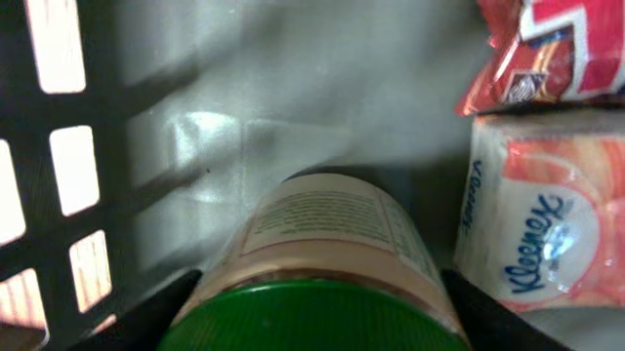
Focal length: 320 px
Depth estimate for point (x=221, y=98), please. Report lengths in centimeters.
Approximately 10.6 centimeters
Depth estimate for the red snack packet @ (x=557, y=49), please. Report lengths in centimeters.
Approximately 7.4 centimeters
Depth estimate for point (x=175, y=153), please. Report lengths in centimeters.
Approximately 11.2 centimeters
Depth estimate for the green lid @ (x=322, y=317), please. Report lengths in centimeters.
Approximately 5.4 centimeters
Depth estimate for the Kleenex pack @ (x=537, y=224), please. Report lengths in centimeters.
Approximately 7.8 centimeters
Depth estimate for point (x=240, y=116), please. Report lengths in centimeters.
Approximately 10.8 centimeters
